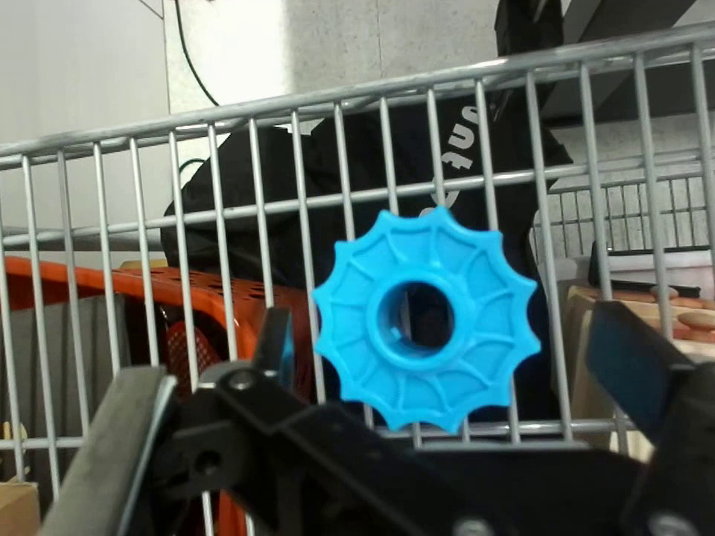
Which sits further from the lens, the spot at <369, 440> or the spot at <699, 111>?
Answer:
The spot at <699, 111>.
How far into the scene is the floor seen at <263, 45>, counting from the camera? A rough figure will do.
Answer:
101 cm.
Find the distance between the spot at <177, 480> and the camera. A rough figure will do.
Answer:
11 cm.
